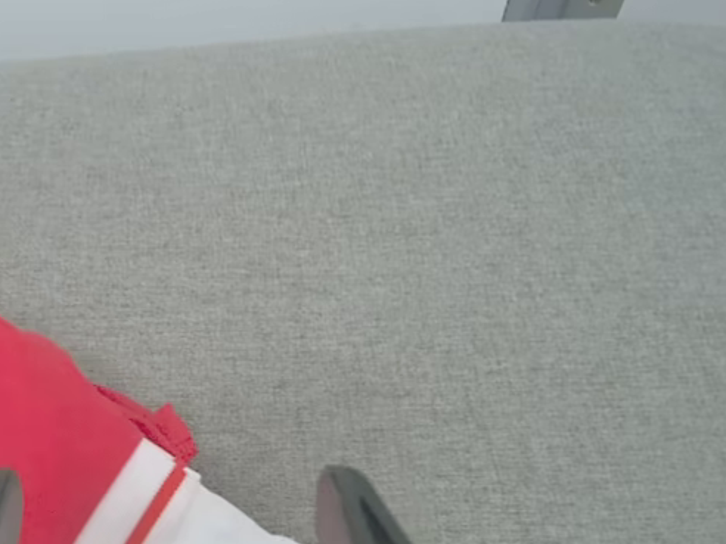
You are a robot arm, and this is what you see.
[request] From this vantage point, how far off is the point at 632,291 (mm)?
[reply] Approximately 299 mm.
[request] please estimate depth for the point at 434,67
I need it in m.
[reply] The point at 434,67 sits about 0.376 m away.
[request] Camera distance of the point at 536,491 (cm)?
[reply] The depth is 24.1 cm.
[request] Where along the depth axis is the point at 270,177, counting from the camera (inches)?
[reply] 12.1 in.
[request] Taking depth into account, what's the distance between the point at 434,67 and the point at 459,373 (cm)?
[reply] Roughly 17.3 cm.
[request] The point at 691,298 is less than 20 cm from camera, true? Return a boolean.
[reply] False
